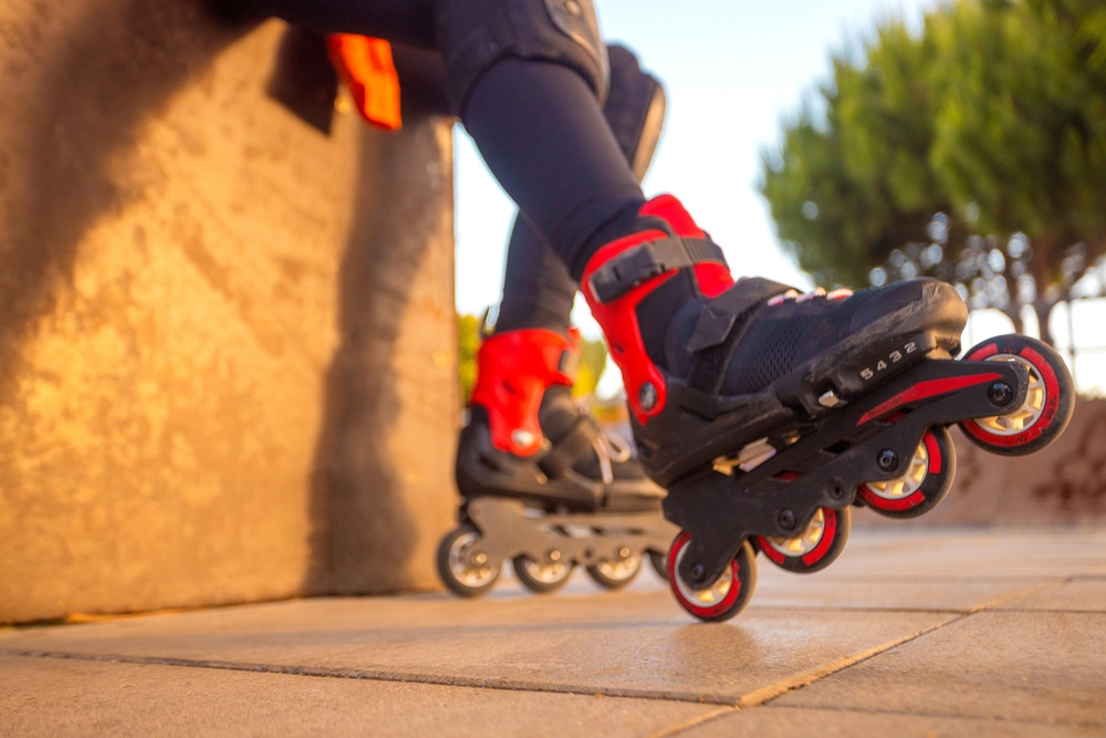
How far does the spot at pixel (247, 335) sit from the skate cuff at (650, 263)?

18.9 inches

How far does the skate frame at (833, 459) sit from the spot at pixel (56, 134)?

26.2 inches

How far does the spot at pixel (131, 339) sit from the spot at pixel (533, 73)?

16.3 inches

If I'm looking through this camera, how far away is the skate cuff at (650, 263)?

38.5 inches

